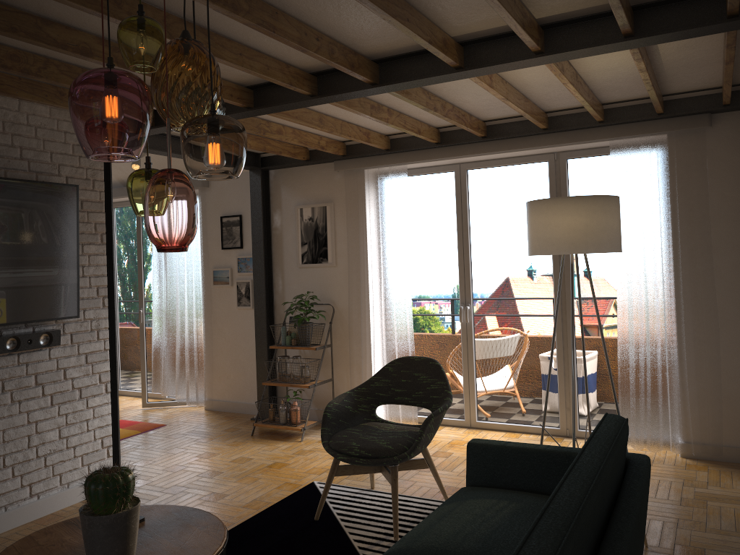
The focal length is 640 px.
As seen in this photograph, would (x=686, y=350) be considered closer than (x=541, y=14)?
No

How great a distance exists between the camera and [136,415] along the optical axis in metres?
6.37

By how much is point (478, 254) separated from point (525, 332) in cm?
75

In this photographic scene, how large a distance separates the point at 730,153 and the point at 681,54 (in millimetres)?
1193

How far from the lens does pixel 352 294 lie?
5644 millimetres

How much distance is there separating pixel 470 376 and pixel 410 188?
1707 mm

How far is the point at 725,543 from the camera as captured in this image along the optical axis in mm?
3126

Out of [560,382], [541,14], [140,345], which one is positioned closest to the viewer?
[541,14]

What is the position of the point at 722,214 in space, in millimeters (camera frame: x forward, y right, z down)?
(4338, 2387, -244)

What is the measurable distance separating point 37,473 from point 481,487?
8.80 ft

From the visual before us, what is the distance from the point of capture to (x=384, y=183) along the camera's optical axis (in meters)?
5.51

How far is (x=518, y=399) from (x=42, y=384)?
350cm

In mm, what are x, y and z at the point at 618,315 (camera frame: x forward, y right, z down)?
(4612, 1788, 469)

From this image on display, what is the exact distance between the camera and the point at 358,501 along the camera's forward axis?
151 inches

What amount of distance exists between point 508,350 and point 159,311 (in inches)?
142

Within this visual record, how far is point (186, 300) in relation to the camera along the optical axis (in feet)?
21.6

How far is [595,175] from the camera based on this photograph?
4947 millimetres

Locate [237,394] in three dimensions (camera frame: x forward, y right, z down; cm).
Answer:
(634, -131, 142)

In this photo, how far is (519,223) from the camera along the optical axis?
523 centimetres

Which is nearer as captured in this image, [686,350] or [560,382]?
[686,350]

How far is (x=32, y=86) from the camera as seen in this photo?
3.45 m

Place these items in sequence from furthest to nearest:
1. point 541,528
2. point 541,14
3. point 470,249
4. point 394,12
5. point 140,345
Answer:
point 140,345 > point 470,249 > point 541,14 > point 394,12 > point 541,528

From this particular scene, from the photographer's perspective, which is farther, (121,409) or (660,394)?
(121,409)
